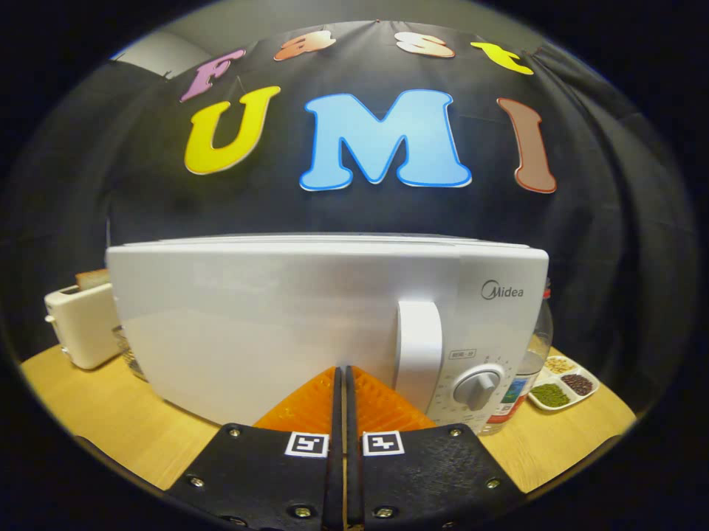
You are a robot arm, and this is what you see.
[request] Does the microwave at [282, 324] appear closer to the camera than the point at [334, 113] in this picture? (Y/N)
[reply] Y.
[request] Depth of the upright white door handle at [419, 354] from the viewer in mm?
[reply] 107 mm.
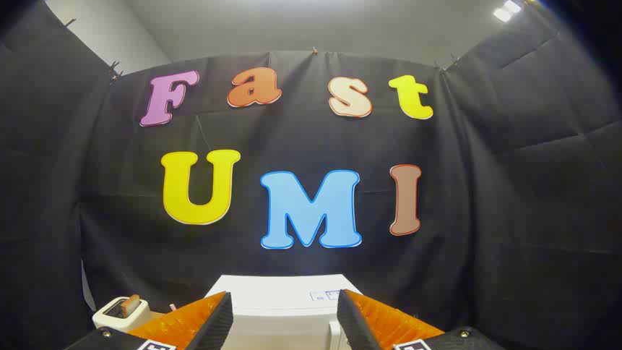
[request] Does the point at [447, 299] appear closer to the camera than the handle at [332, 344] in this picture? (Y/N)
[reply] N.
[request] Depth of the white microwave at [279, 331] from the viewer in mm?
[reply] 402 mm.
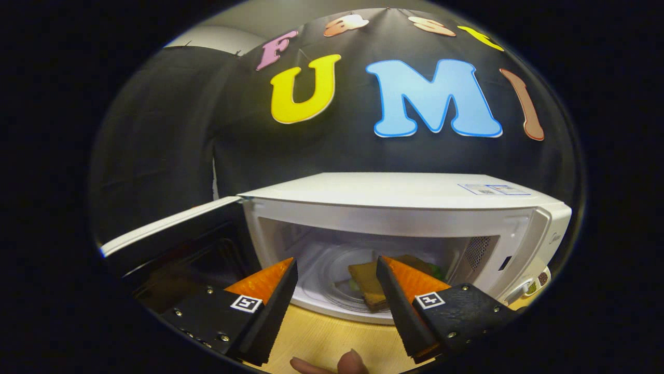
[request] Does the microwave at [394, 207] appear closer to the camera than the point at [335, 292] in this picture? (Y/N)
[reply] Y.
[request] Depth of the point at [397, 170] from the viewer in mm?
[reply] 414 mm.
